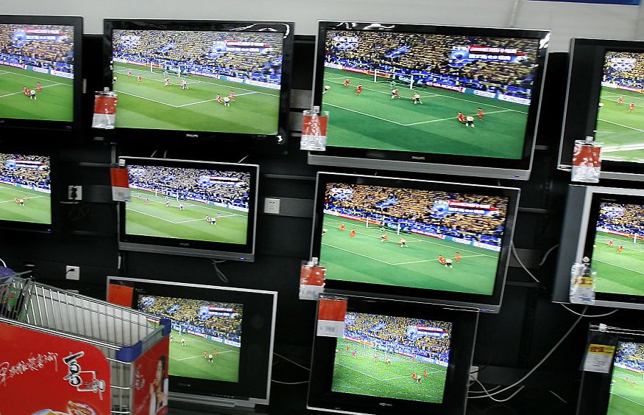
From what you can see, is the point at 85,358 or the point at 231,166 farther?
the point at 231,166

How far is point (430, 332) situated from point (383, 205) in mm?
603

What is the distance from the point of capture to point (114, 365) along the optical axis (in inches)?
58.1

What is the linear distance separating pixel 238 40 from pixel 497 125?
1.17 metres

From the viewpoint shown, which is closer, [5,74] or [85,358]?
[85,358]

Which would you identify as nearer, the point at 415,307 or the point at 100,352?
the point at 100,352

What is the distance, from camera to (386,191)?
2.27 meters

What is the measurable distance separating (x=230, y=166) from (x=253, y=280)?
74 cm

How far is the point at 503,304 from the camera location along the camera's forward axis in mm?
2824

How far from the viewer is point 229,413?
7.63 ft

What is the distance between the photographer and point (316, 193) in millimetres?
2270

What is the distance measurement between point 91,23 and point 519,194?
7.97 feet

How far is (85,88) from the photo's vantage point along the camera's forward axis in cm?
256

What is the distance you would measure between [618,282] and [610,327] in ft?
0.63

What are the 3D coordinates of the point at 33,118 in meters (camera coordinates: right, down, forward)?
(-1.41, -0.43, 2.37)

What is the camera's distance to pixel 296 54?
8.69ft

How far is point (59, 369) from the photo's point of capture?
1.44 meters

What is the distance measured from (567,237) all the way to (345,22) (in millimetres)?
1290

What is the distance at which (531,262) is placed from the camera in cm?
274

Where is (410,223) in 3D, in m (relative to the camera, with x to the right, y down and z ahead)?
(0.37, 0.07, 2.28)

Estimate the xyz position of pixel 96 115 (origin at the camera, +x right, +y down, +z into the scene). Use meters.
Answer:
(-1.06, -0.43, 2.31)
